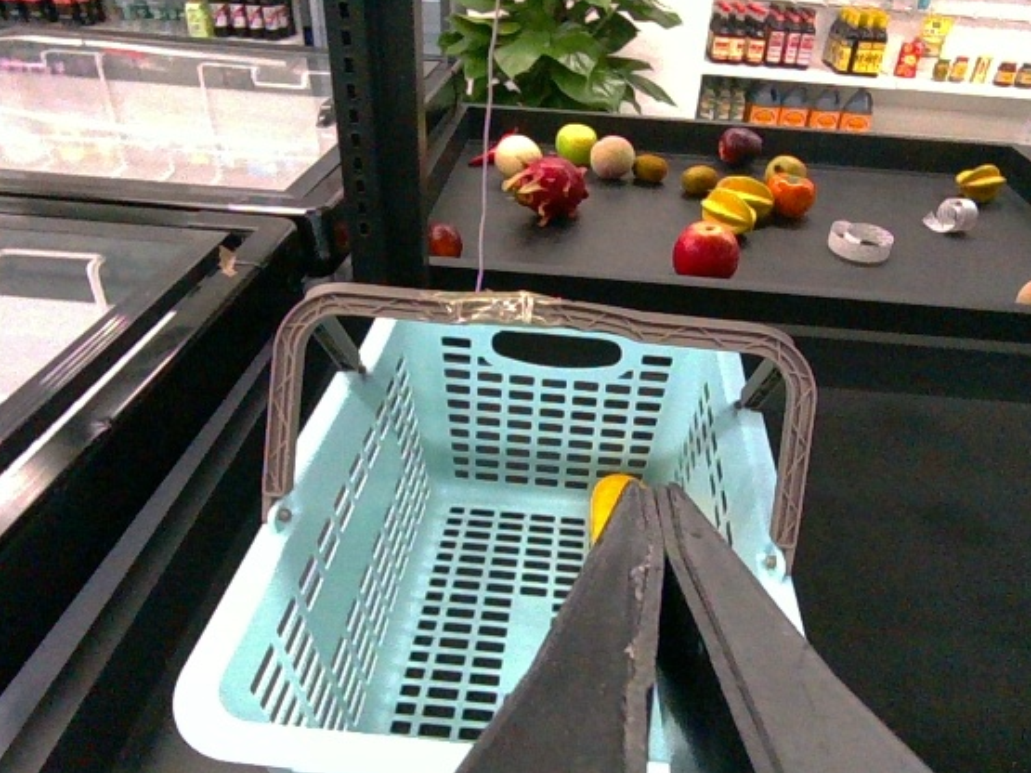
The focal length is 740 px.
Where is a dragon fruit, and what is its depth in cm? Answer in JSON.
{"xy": [550, 188], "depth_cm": 119.9}
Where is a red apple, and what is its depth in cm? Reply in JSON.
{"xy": [708, 246], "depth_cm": 106.8}
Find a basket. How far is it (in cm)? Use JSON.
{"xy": [407, 575], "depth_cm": 60.9}
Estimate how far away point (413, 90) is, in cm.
78.5
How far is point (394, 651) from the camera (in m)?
0.550
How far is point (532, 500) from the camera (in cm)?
69.9
